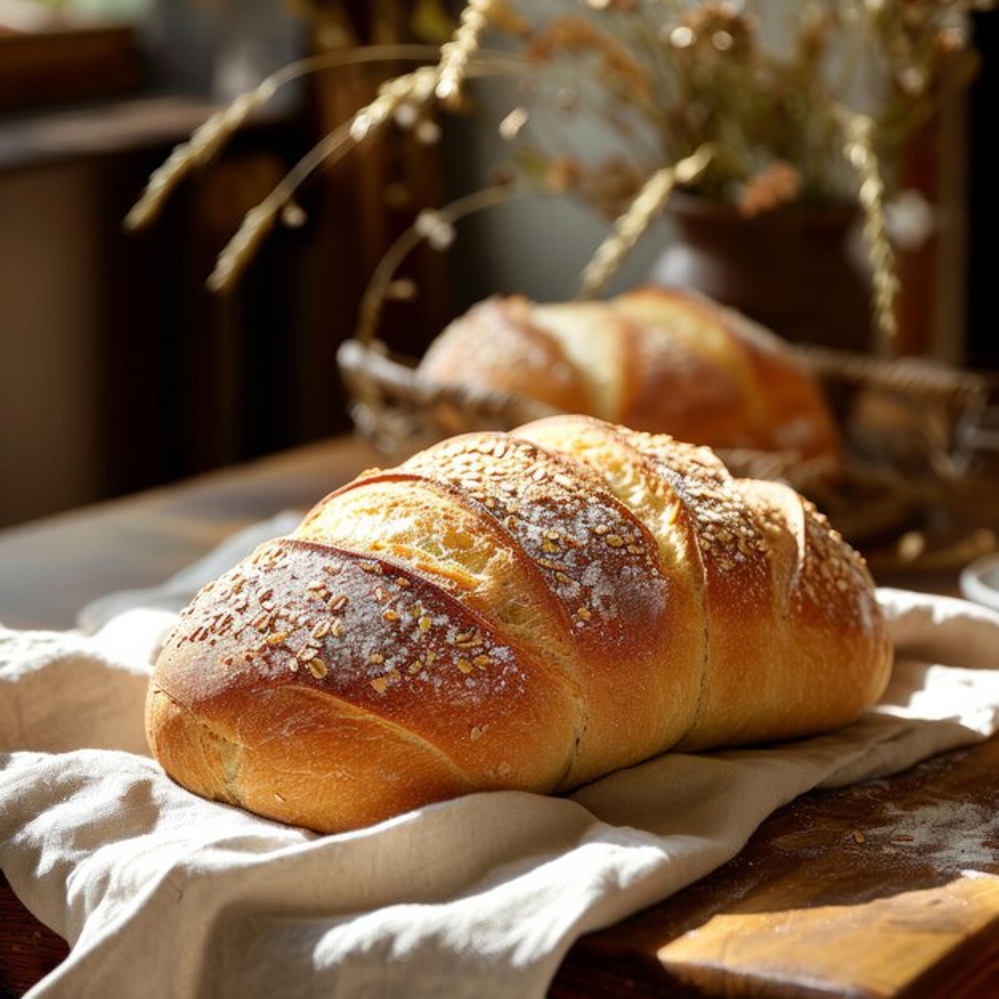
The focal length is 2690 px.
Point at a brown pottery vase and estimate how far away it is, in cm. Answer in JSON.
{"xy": [773, 268], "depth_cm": 149.5}
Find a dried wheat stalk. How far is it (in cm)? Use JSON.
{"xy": [640, 217], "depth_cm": 133.7}
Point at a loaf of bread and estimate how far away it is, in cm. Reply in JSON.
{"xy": [511, 627], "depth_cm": 98.1}
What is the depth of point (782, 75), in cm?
146.7
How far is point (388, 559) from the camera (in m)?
0.987
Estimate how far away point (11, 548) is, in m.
1.357
